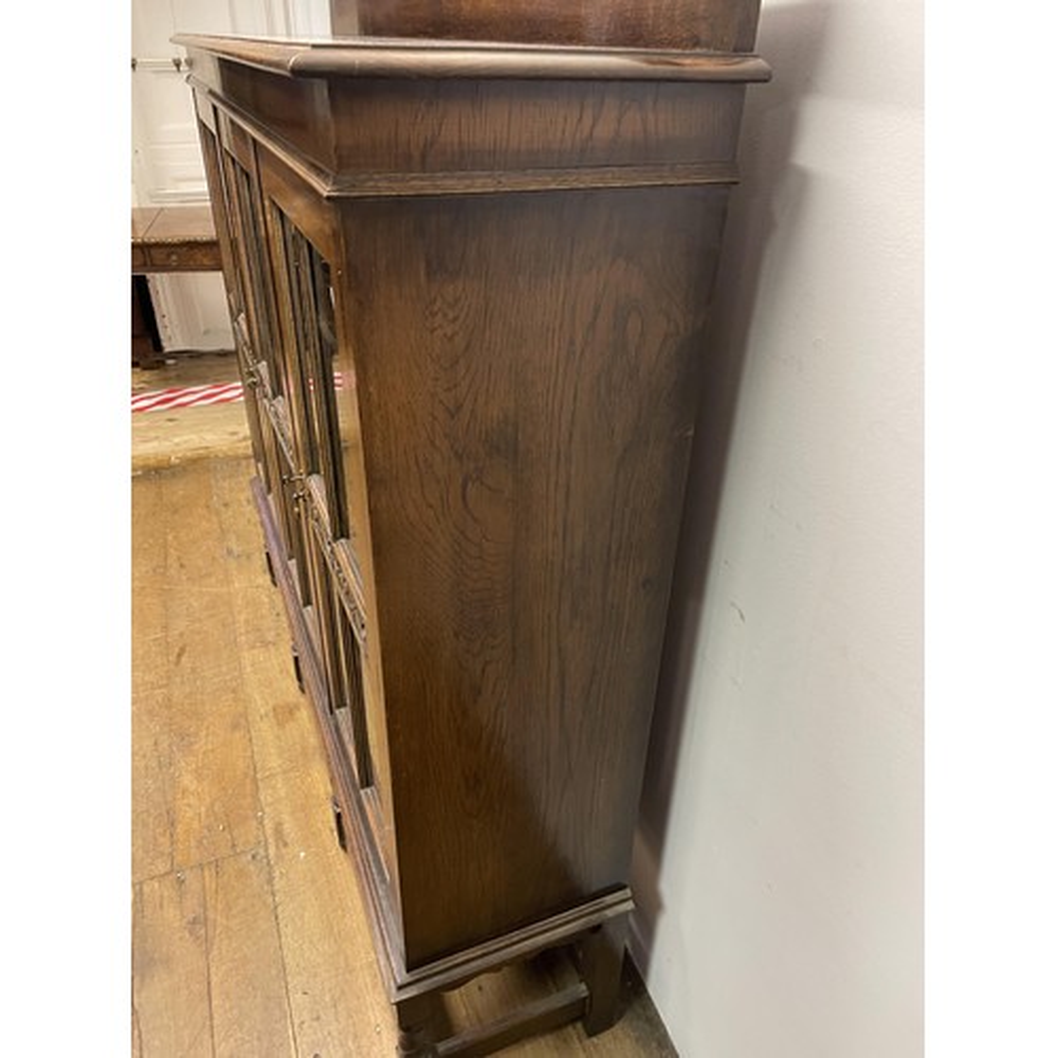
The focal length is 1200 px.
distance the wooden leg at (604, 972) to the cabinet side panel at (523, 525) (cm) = 88
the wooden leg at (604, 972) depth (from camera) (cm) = 189
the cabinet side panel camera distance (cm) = 138
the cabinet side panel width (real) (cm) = 35
